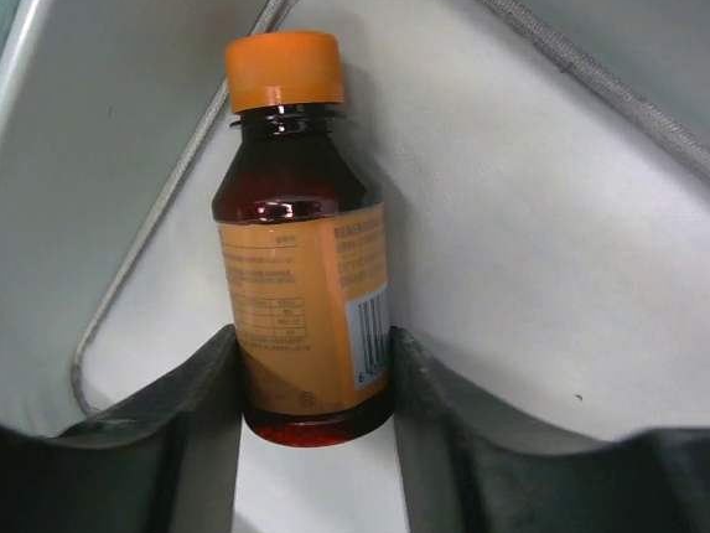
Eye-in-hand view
### Could you work out how far sideways the hand needs to shift to line up with the orange cap at (x=278, y=67), in millimeters? Number only. Count right as positive.
-9

### tool tip to the small brown bottle at (x=299, y=221), distance please
Give it in millimeters. Number only.
50

### How deep is the orange cap at (x=278, y=67) relative to the fingertips, in the gripper's pointing direction, in millimeters? Number only.
23

